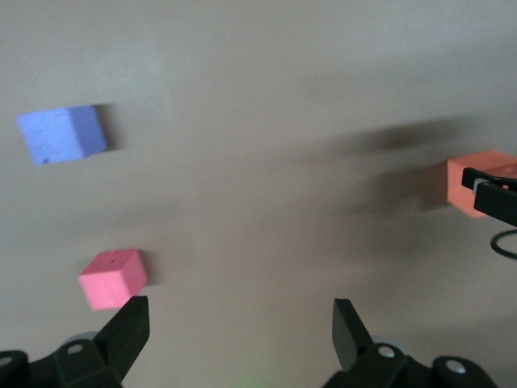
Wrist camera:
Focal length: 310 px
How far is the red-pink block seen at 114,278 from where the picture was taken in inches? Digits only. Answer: 16.7
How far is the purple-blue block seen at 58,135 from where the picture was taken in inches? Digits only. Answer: 14.0
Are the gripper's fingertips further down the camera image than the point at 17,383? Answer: no
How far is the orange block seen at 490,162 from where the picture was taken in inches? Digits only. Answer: 15.3
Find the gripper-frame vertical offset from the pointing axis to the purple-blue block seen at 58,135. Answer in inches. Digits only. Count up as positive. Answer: 4.6
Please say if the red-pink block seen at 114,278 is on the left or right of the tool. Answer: left
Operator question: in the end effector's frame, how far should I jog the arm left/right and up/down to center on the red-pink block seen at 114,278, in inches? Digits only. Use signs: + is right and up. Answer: -7.5, -2.8
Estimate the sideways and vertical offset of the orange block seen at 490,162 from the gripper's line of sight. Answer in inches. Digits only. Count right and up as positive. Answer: 11.7, 3.4
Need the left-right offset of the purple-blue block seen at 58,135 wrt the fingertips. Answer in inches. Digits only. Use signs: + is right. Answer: -8.8
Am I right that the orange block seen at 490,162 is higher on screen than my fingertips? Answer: yes
